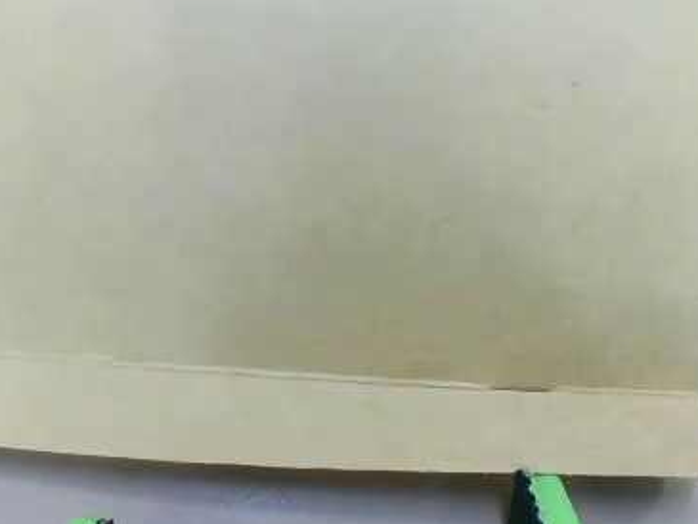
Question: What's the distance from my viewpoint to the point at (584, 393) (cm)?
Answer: About 14.9 centimeters.

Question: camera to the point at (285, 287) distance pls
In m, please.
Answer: About 0.144 meters.

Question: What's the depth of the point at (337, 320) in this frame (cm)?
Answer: About 14.6 centimeters.

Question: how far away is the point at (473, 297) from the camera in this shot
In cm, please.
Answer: About 14.5 centimeters.

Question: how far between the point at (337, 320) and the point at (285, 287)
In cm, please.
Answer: About 1.3 centimeters.

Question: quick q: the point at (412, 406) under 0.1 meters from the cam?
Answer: No.

